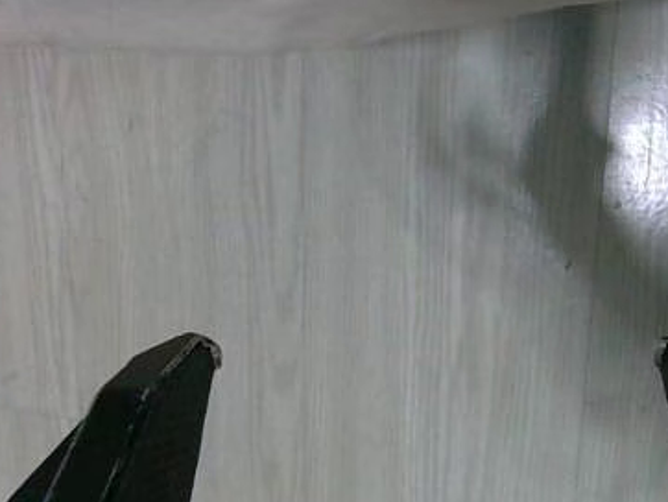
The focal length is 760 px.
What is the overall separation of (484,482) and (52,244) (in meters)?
0.357

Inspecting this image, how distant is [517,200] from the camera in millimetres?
482

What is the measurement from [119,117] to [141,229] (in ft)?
0.261

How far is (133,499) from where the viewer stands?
7.8cm

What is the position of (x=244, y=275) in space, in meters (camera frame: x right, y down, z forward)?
(-0.062, 0.017, 0.532)

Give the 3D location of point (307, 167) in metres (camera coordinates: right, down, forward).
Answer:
(-0.018, -0.056, 0.508)

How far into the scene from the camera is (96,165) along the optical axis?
21.52 inches

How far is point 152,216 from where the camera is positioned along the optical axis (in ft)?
1.778

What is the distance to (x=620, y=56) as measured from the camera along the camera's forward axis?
454 mm

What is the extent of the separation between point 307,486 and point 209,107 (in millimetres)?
279

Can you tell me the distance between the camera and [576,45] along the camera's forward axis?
1.504 feet

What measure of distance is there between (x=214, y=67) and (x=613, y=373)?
0.334m

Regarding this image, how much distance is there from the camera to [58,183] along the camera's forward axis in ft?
1.834

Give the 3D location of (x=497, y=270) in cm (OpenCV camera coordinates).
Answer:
(10.8, 1.3, 49.1)

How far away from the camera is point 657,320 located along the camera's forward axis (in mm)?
471

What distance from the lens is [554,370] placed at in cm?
49.2

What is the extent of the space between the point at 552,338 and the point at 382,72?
20.7 cm

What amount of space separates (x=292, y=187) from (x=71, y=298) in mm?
194
